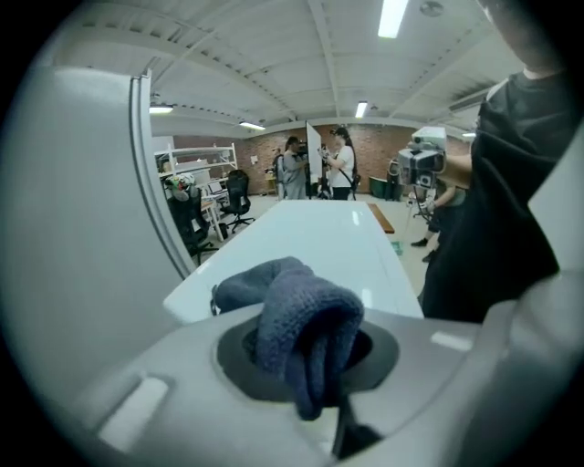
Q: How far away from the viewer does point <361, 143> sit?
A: Depth: 3.7m.
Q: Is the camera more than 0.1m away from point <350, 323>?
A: no
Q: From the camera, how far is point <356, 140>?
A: Somewhere near 3.7m.
